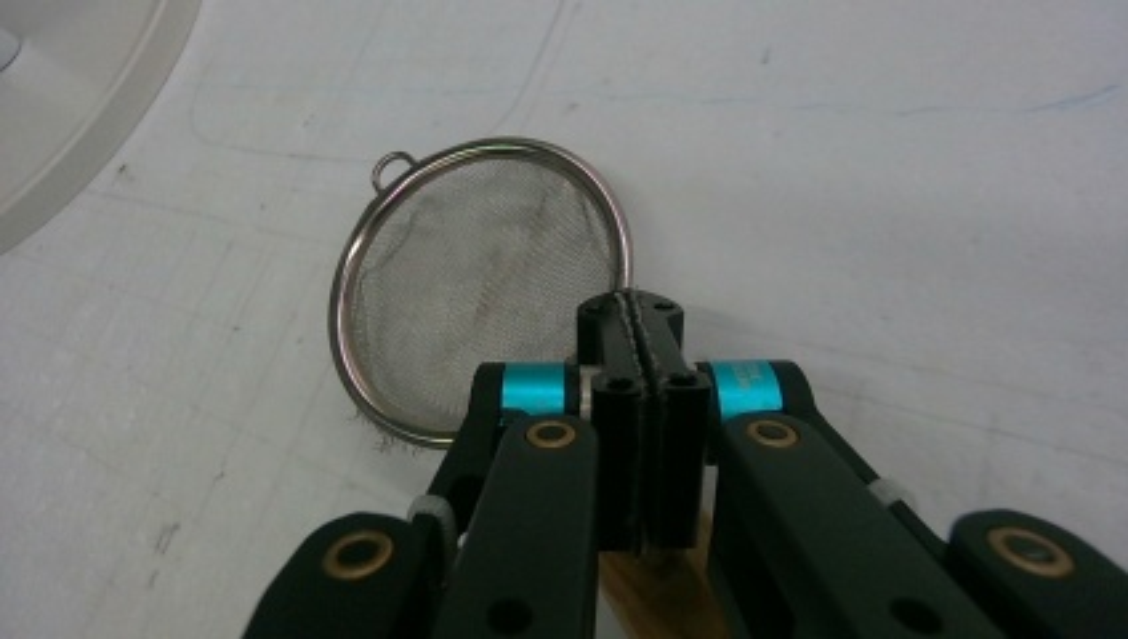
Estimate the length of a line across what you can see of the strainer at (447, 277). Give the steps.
Real span ≈ 7.2 cm
Opposite edges: (335, 362), (592, 169)
Span in pixels = √((592 - 335)² + (362 - 169)²) = 321 px
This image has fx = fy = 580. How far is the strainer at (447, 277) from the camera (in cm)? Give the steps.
Depth = focal length · real span / span in pixels = 580 · 7.2 / 321 = 13.0 cm
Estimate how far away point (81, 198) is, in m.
0.219
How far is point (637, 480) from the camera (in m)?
0.075
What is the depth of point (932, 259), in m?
0.103
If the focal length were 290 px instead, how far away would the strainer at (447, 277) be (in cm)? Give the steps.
Depth = focal length · real span / span in pixels = 290 · 7.2 / 321 = 6.5 cm
